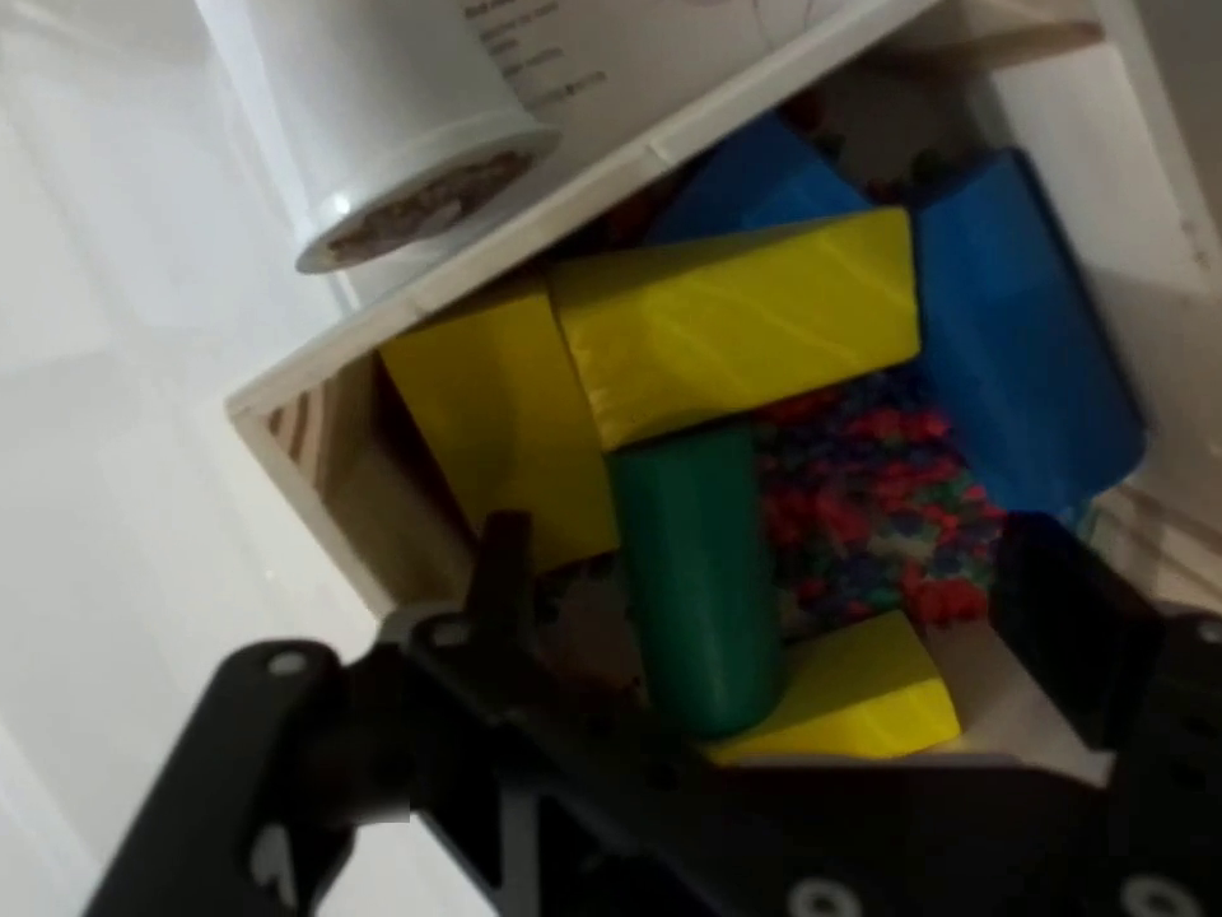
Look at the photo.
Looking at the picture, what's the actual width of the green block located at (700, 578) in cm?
2.8

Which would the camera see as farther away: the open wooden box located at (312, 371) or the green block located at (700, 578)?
green block

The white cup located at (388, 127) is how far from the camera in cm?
14.0

